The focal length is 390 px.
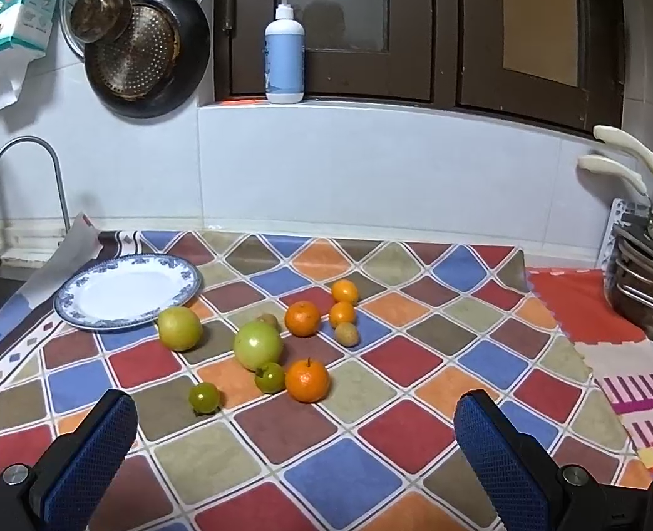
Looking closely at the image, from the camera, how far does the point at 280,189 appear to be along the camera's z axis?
0.594 metres

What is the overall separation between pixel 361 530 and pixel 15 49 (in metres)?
0.766

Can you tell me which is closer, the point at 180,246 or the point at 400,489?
the point at 400,489

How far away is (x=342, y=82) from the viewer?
0.580m

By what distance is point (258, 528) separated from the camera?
0.718ft

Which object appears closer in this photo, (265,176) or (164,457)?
(164,457)

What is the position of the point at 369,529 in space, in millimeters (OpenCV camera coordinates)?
(34, 183, 223)

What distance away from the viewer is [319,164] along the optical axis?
0.574 meters

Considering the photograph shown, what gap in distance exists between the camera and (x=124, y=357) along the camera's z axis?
0.373 metres

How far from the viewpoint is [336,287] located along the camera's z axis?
49.9cm

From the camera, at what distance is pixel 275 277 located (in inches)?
22.25

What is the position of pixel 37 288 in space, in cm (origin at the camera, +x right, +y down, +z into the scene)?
(-44.0, 3.2, 47.0)

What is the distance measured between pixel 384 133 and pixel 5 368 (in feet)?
1.966

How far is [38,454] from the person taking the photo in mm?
234

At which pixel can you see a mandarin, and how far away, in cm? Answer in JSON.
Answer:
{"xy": [307, 381], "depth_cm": 33.2}

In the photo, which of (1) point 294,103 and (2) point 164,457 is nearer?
(2) point 164,457

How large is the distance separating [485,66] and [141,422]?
0.687 meters

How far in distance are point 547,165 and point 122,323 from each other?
66.3cm
